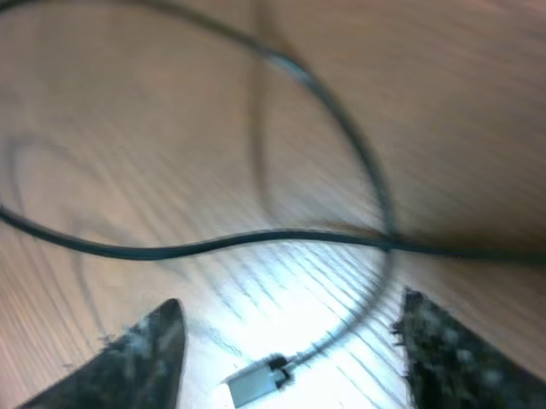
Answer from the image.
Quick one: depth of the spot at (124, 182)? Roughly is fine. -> The camera is 24 centimetres from the spot at (124, 182).
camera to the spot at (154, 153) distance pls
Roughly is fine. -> I'd estimate 23 centimetres.
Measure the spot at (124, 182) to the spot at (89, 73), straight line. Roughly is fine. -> ~9 centimetres
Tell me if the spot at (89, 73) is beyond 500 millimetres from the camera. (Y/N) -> N
